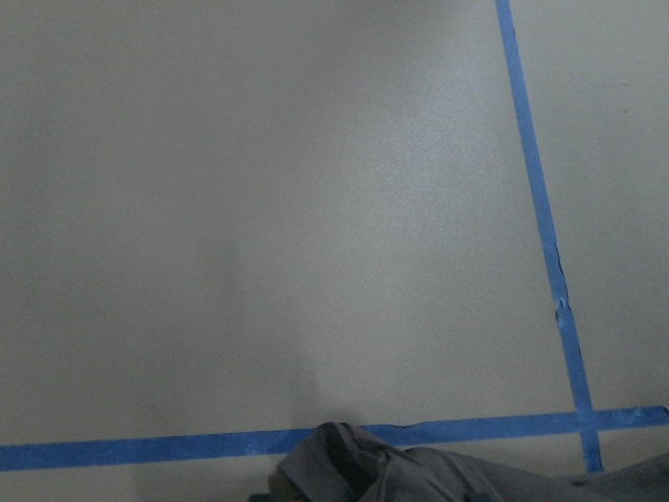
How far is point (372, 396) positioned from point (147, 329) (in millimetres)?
109

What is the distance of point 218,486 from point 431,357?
11.4cm

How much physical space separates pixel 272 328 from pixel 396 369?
0.209 ft

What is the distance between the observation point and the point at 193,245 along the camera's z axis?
24.0 centimetres

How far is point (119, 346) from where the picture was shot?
22.0 centimetres

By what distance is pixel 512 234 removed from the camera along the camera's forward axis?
10.67 inches

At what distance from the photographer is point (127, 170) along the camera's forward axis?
246 mm

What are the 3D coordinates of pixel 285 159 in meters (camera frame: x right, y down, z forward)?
(-0.026, -0.051, 0.262)

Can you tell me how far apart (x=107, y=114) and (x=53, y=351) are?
12.2cm

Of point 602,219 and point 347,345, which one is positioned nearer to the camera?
point 347,345

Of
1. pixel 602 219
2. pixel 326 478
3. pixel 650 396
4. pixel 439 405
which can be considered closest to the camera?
pixel 326 478

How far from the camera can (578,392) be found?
249mm

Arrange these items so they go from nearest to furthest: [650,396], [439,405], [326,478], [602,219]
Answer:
[326,478] < [439,405] < [650,396] < [602,219]

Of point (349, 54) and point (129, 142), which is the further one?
point (349, 54)

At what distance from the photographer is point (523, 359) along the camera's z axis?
250 millimetres

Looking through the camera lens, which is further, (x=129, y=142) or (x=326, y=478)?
(x=129, y=142)

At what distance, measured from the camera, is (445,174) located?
0.276m

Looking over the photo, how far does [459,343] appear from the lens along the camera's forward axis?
0.809 ft

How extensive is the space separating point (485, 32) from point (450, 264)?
162 mm

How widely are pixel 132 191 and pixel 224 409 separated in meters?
0.116

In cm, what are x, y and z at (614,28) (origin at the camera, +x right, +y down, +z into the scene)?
(19.3, -15.6, 33.5)

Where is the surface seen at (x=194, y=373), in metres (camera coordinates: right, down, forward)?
(-0.064, 0.055, 0.221)

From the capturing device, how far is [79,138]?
0.810 feet
